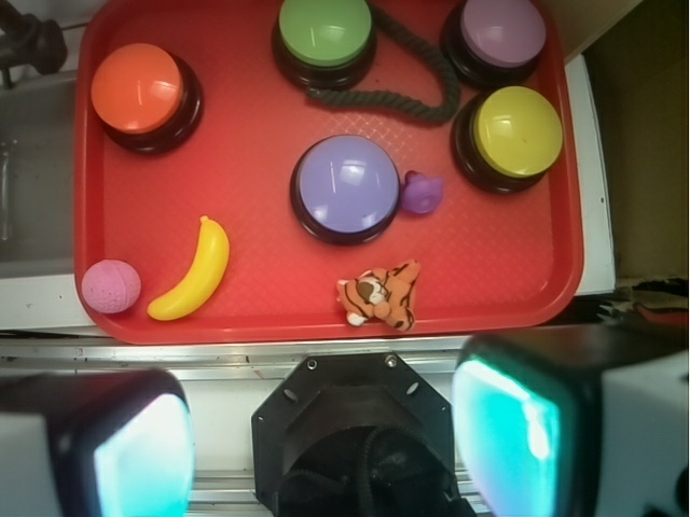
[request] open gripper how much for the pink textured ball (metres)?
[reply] 0.041
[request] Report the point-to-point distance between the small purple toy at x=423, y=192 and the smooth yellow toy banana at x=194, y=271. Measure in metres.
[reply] 0.182
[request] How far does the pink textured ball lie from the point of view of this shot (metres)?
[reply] 0.248
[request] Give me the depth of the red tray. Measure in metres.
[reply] 0.288
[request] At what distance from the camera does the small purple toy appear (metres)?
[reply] 0.270
